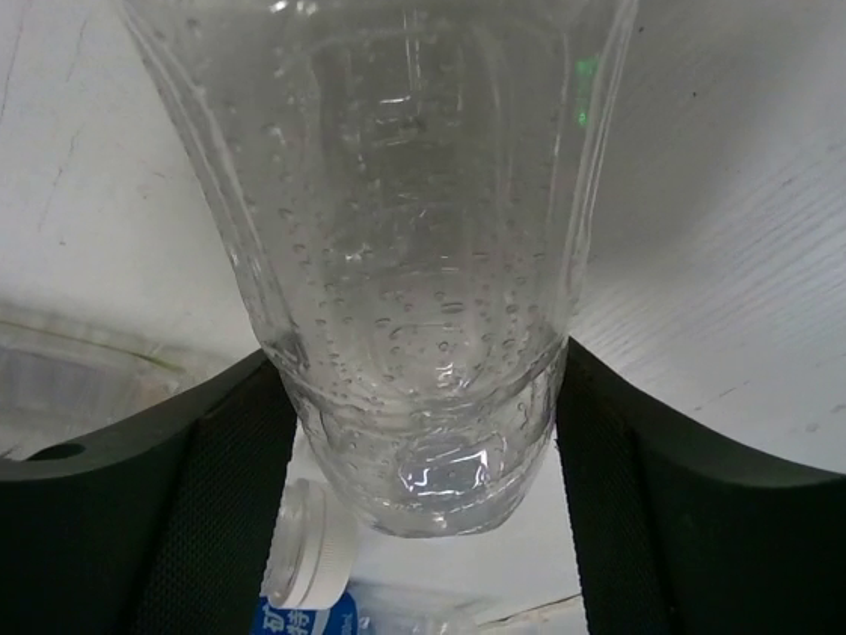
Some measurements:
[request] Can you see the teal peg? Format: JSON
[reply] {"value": false}
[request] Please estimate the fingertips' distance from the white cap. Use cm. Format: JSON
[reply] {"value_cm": 8.7}
